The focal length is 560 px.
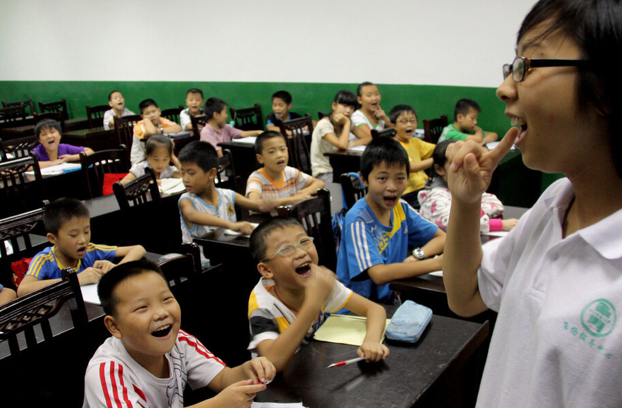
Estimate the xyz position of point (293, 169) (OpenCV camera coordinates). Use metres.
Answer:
(-0.11, -0.21, 3.43)

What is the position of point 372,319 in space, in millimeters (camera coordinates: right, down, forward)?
(164, 311, 1499)

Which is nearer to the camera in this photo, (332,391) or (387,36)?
(332,391)

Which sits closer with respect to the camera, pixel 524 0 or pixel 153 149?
pixel 153 149

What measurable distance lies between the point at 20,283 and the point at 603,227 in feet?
6.81

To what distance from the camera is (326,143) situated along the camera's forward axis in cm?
467

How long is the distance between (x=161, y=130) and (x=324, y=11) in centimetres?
223

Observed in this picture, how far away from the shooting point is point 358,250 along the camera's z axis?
2057mm

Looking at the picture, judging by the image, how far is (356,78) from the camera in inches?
242

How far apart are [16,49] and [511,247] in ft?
36.4

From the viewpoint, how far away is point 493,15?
5.10 meters

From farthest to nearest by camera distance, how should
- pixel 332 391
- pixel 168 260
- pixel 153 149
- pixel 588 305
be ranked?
pixel 153 149
pixel 168 260
pixel 332 391
pixel 588 305

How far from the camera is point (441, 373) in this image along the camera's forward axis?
1302 millimetres

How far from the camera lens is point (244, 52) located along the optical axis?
278 inches

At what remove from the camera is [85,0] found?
28.4 ft

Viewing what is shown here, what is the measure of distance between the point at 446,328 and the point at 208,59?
21.6 feet

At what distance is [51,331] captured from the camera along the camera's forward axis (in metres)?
1.49

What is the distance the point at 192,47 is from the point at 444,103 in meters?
3.73

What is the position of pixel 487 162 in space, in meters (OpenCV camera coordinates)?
(0.24, -0.06, 0.78)

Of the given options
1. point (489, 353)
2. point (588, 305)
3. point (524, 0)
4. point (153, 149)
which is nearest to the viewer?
point (588, 305)

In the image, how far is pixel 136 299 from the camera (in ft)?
4.14

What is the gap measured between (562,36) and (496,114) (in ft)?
16.1

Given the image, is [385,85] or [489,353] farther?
[385,85]
